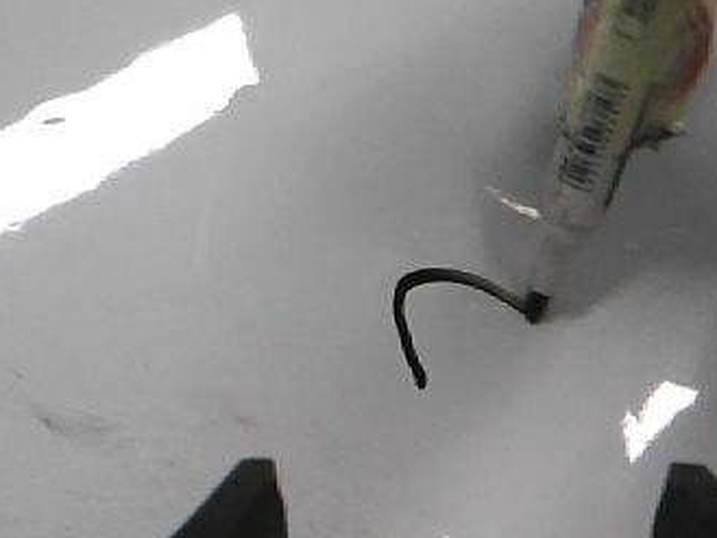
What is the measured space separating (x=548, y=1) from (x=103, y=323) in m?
0.143

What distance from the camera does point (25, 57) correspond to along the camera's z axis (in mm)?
228

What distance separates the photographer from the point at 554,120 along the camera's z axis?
0.259 m

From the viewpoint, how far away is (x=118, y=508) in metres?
0.194

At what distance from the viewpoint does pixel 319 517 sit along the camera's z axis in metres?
0.203

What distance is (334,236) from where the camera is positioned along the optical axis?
0.229m

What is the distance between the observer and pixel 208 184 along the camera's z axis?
0.743 feet

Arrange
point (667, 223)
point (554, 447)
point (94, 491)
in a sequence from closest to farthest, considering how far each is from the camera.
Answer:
point (94, 491)
point (554, 447)
point (667, 223)

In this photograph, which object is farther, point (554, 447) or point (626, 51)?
point (554, 447)

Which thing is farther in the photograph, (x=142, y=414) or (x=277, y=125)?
(x=277, y=125)

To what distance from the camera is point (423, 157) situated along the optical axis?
24.4 centimetres

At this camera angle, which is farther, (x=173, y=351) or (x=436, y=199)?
(x=436, y=199)

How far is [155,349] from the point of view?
0.208 m

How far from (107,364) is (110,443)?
0.049ft

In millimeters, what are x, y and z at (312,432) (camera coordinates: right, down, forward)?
(-9, 31, 209)

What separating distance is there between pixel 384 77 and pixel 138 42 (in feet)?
0.182

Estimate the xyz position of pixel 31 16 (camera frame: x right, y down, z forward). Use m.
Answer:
(-0.068, -0.053, 0.233)

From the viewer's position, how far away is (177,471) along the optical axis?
19.9cm

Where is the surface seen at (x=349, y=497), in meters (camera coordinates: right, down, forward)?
(-0.001, 0.043, 0.206)

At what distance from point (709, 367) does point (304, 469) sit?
9.8 centimetres

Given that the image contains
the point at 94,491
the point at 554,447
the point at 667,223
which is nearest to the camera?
the point at 94,491
